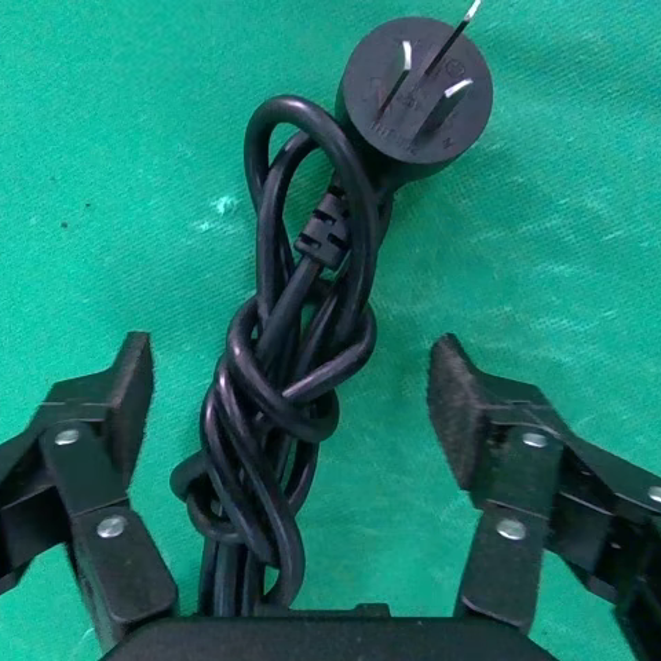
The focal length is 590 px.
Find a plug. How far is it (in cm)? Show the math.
Position in the image: (415, 97)
Edges: (338, 119), (492, 82)
Apparent span = √((492 − 338)² + (119 − 82)²) = 158 px
True span ≈ 3.5 cm
Depth = focal length × true span ÷ apparent span = 590 × 3.5 ÷ 158 = 13.1 cm
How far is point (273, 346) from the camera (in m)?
0.144
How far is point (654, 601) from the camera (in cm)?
9.6
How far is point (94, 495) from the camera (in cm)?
9.8
